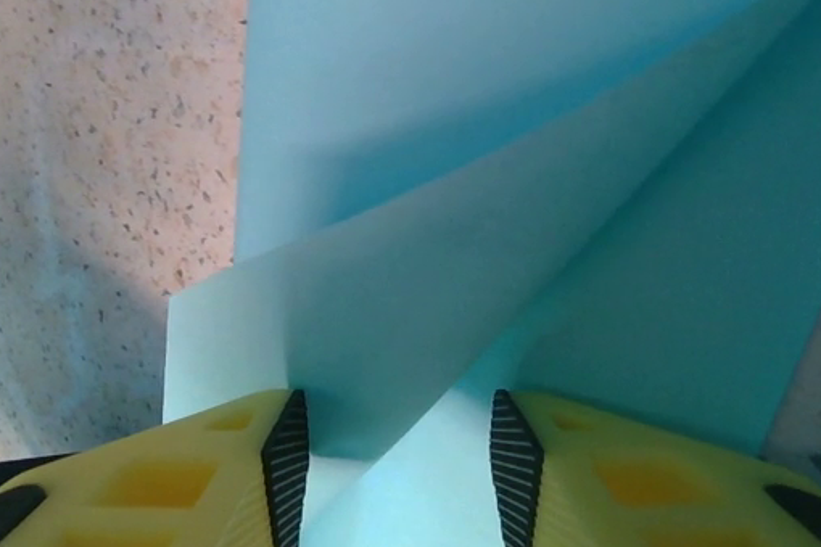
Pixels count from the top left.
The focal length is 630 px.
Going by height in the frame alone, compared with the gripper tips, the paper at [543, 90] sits higher.
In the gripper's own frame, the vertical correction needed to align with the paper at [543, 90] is 0.05 m up.
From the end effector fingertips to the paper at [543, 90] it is 0.05 m.
